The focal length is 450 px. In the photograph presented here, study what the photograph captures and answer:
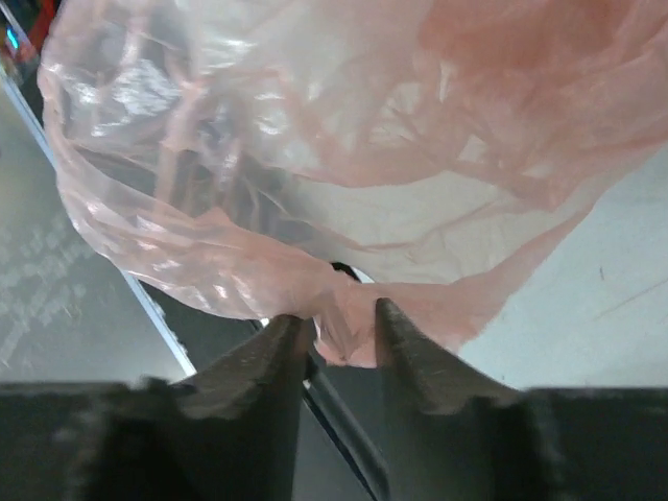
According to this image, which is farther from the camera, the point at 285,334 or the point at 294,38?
the point at 294,38

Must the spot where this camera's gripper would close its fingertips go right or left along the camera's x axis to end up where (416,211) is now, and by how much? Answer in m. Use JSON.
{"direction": "right", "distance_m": 0.047}

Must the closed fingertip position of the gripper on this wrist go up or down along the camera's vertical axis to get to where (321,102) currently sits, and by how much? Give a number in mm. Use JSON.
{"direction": "up", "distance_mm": 94}

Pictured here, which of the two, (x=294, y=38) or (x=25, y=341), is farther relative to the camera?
(x=25, y=341)

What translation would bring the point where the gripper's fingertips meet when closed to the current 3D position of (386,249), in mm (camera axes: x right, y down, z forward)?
(30, -17, 113)

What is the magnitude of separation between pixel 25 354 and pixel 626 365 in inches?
17.37

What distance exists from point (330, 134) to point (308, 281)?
126mm

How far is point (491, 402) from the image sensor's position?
0.135 feet

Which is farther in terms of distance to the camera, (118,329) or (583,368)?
(118,329)

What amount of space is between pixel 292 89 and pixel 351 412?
0.200 m

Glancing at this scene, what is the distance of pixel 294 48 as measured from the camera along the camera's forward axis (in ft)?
0.741

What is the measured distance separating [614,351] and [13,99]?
0.469 m

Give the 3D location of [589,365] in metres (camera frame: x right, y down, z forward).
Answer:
(0.143, 0.065, 0.248)

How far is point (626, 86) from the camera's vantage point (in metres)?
0.225

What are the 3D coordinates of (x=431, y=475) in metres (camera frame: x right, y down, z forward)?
(0.013, 0.030, 0.059)

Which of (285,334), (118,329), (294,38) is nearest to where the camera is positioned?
(285,334)

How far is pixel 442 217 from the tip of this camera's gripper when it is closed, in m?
0.129

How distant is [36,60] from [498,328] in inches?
15.46

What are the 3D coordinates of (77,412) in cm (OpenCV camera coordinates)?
(-1.9, 1.2, 3.3)

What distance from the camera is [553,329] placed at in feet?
0.829

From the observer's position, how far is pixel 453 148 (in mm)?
243

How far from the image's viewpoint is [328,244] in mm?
263

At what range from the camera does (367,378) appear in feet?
0.940

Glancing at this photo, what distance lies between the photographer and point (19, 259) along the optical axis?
0.373 m

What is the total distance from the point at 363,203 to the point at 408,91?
0.215ft

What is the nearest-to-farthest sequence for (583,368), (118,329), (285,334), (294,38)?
1. (285,334)
2. (294,38)
3. (583,368)
4. (118,329)

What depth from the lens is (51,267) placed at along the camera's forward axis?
362 millimetres
